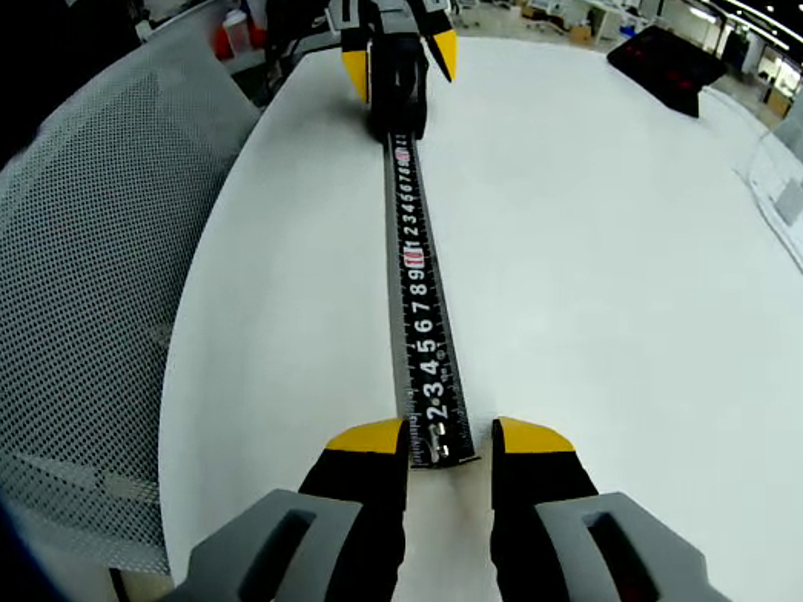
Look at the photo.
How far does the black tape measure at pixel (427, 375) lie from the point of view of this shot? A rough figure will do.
13 cm.
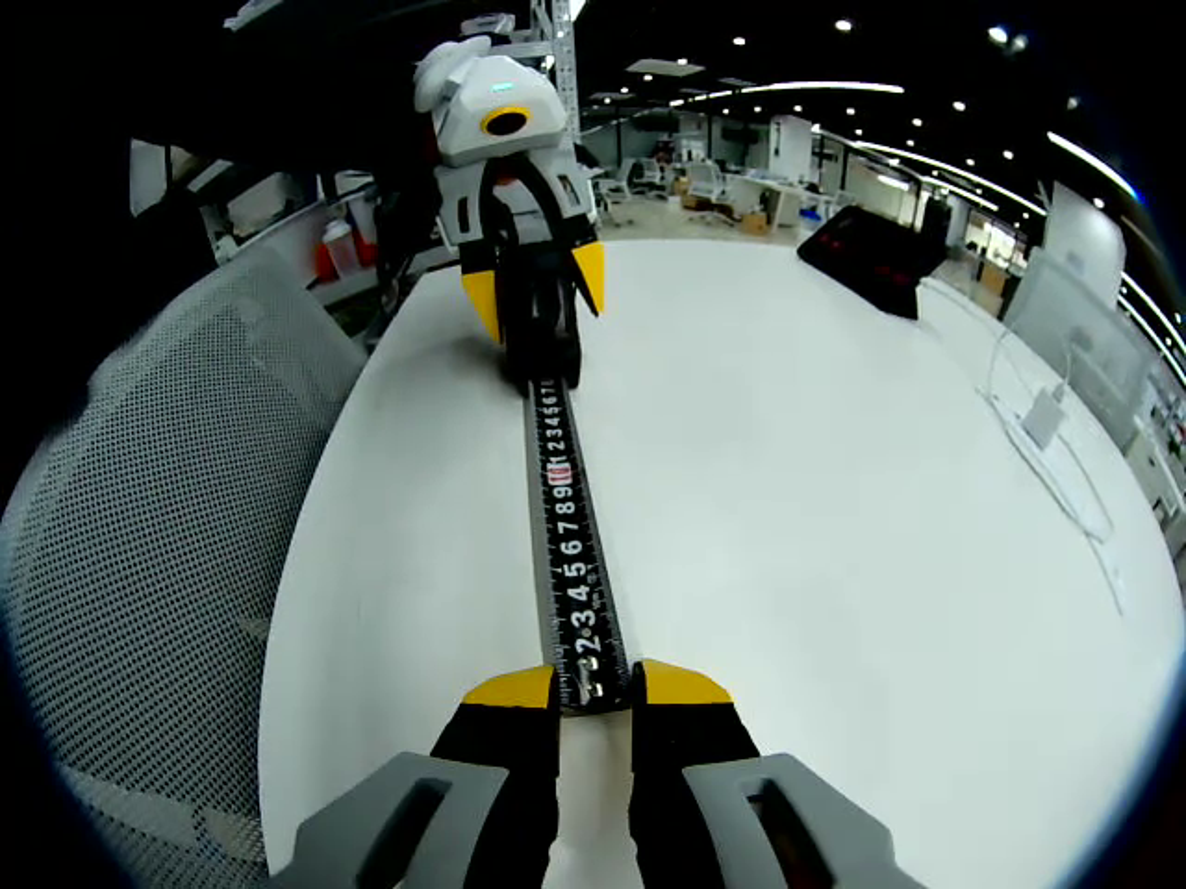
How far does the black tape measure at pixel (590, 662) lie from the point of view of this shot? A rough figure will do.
12 cm.
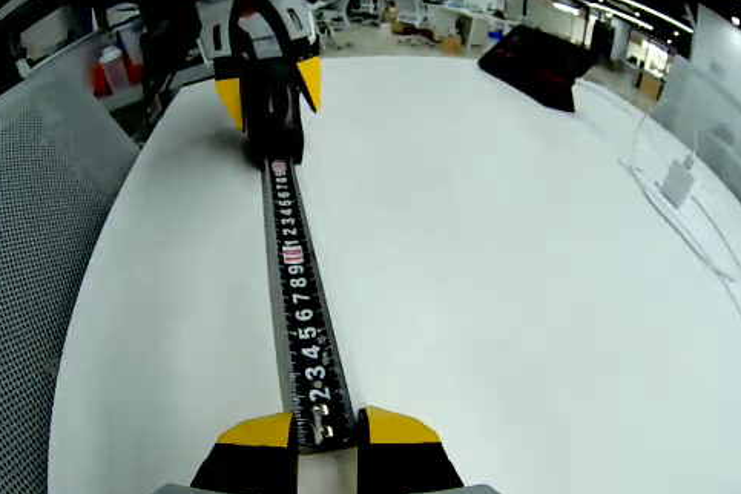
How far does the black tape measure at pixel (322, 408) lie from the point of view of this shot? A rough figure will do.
12 cm.
